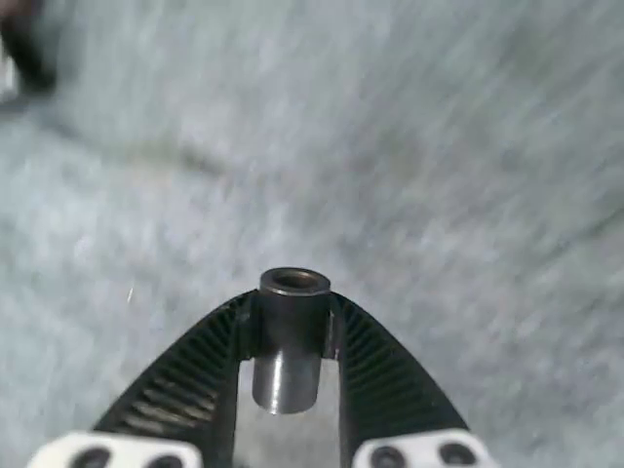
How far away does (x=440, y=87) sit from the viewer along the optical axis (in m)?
0.126

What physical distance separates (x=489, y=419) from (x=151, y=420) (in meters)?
0.160

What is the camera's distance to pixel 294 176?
141 mm

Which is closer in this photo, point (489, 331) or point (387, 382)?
point (387, 382)

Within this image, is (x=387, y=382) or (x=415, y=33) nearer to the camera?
(x=387, y=382)

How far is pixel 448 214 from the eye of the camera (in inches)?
5.78

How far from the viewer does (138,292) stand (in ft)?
0.537

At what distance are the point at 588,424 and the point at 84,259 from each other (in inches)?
8.56

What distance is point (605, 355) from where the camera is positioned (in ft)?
0.566

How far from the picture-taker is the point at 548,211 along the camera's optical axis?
0.476 ft

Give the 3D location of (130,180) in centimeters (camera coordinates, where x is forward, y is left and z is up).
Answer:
(14.2, 6.2, 1.7)

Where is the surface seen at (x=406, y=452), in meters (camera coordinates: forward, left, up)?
(0.075, -0.014, -0.037)

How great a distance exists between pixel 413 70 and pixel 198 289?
0.105 metres

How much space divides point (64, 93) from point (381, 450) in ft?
0.419

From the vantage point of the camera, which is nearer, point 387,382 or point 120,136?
point 387,382

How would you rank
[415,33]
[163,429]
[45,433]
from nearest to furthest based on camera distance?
[163,429]
[415,33]
[45,433]

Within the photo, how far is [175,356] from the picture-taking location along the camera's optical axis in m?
0.096

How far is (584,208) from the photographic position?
14.4 cm

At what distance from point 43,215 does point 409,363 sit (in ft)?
0.424

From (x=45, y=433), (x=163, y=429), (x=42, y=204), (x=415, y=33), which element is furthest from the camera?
(x=45, y=433)

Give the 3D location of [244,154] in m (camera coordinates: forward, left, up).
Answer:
(0.137, 0.024, 0.025)

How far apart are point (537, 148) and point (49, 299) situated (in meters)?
0.179

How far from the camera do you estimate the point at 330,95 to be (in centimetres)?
12.7
